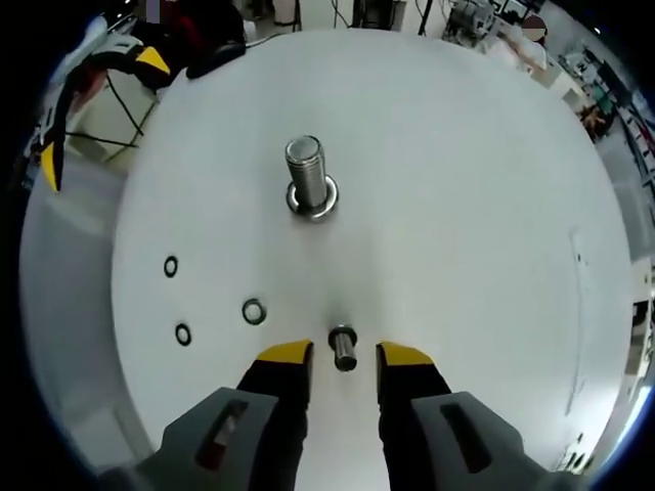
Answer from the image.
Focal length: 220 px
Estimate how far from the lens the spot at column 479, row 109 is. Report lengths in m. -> Maybe 0.197 meters.
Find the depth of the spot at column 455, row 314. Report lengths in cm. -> It's 14.3 centimeters away.
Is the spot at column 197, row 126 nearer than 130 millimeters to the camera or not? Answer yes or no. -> No
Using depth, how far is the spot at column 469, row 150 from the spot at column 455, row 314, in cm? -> Roughly 16.3 centimeters.
